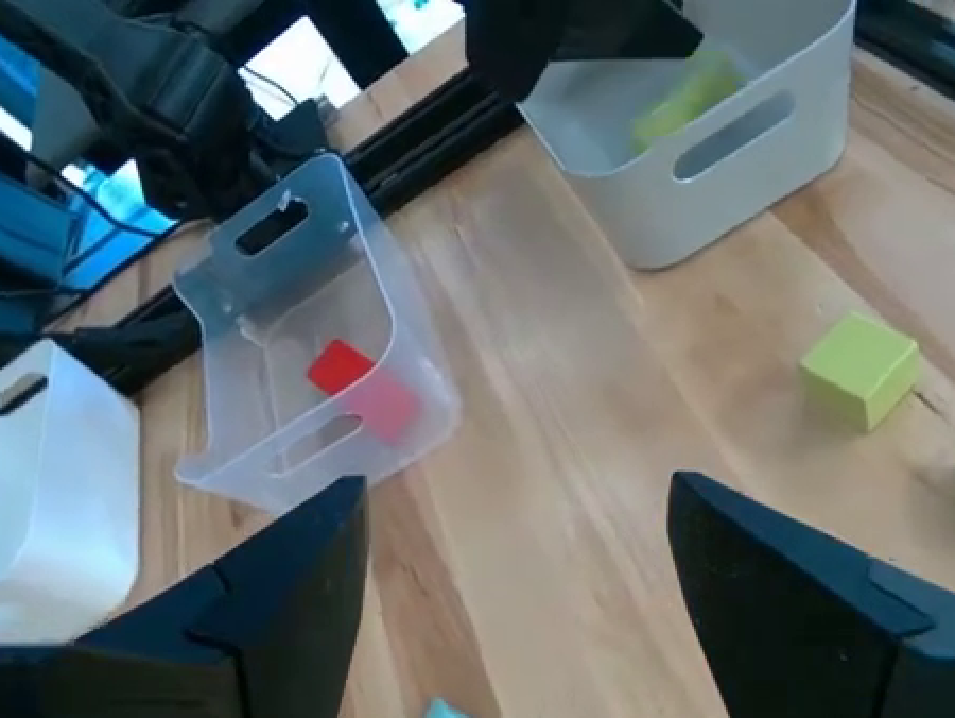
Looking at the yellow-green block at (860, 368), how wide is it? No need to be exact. about 4 centimetres
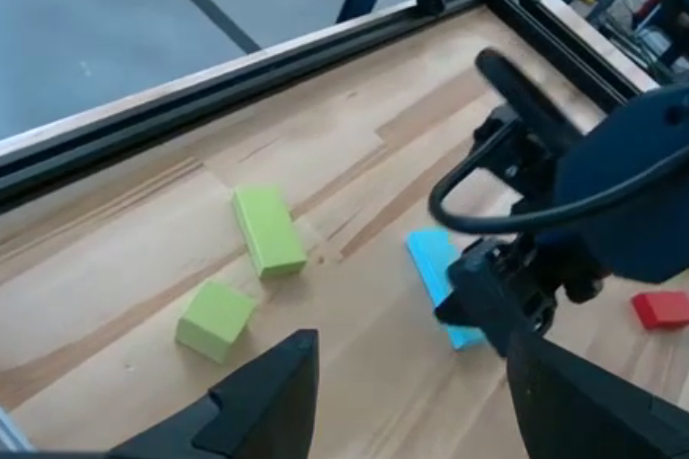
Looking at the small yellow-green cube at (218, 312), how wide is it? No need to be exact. about 3 centimetres
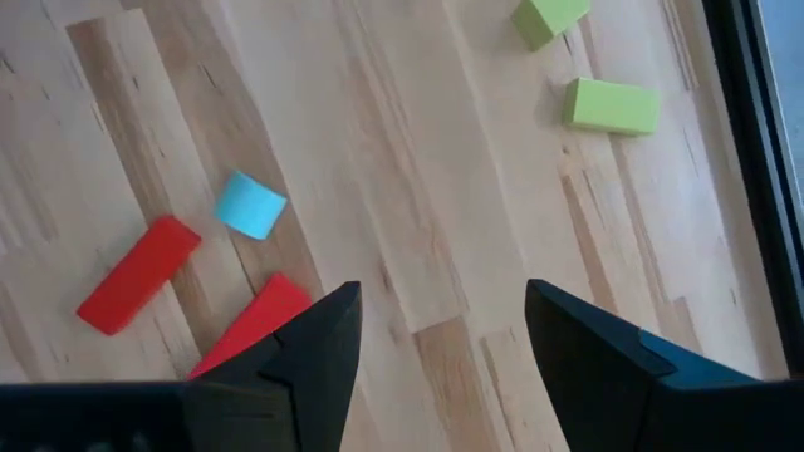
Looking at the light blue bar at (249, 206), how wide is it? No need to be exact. about 3 centimetres
